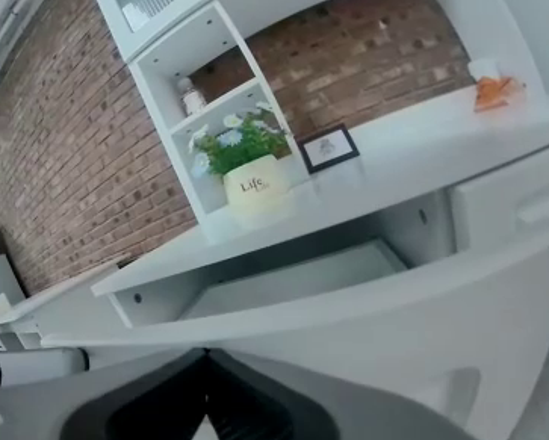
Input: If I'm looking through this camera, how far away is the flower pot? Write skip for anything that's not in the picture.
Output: It's 0.411 m away.
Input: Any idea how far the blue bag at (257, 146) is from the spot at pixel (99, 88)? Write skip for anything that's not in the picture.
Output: skip
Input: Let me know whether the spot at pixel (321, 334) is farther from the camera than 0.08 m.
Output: yes
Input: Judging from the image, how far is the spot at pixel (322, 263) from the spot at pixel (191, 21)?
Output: Looks like 0.644 m.
